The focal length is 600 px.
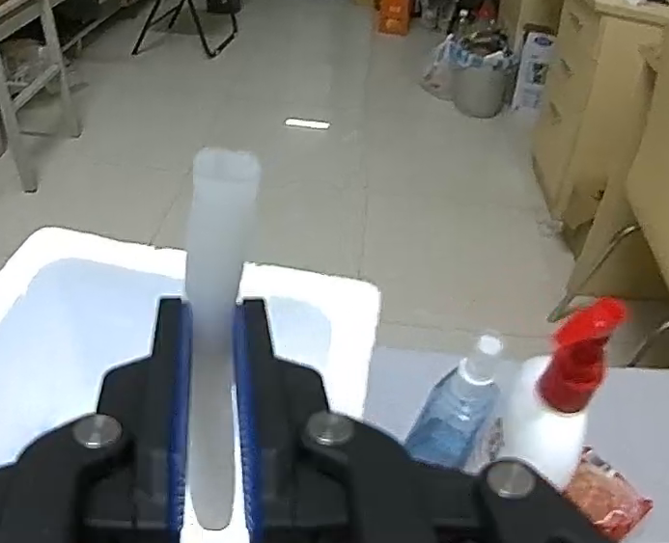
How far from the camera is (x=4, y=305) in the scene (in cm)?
23.9

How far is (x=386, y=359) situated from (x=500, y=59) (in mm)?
2084

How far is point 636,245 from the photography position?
1437 millimetres

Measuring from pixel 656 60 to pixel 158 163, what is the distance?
5.143ft

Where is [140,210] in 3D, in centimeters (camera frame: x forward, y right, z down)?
(173.3, -58.9, -17.9)

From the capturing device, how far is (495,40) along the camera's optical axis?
2.272 m

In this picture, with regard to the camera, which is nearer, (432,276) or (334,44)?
(432,276)

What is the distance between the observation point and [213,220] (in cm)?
11.5

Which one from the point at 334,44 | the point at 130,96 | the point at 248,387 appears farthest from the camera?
the point at 334,44

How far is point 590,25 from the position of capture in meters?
1.521

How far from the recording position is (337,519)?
0.076 m

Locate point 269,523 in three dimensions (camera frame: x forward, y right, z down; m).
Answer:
(0.074, -0.007, 0.034)

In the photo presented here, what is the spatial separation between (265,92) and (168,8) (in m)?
1.160

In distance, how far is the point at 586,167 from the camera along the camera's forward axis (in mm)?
1713

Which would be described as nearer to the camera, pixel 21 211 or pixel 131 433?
pixel 131 433

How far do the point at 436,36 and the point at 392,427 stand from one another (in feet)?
10.154

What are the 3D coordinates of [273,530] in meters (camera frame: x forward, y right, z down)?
(0.074, -0.007, 0.035)

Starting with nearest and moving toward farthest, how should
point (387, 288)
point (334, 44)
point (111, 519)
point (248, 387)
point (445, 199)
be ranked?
point (111, 519) → point (248, 387) → point (387, 288) → point (445, 199) → point (334, 44)

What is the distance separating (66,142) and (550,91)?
1758 mm

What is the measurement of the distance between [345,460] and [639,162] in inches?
51.46

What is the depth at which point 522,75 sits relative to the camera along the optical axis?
231.4cm

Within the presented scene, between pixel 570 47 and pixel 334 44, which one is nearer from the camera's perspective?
pixel 570 47

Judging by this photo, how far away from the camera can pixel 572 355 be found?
0.782 feet
